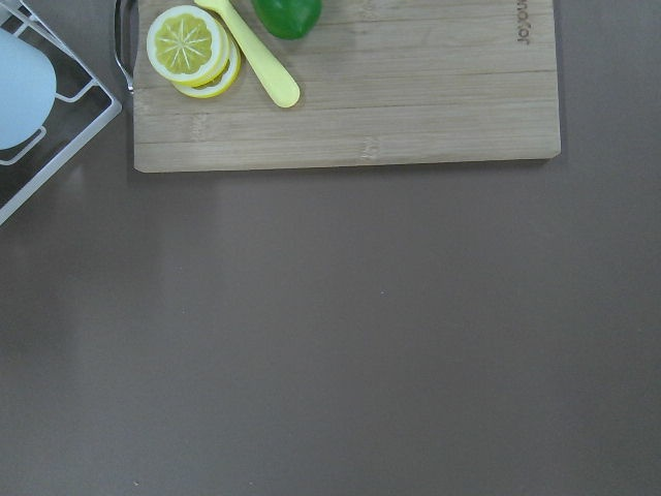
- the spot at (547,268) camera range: 37.5 centimetres
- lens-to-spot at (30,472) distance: 38.7 centimetres
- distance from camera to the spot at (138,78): 37.6 centimetres
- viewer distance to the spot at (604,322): 37.2 centimetres
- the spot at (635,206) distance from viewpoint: 37.3 centimetres
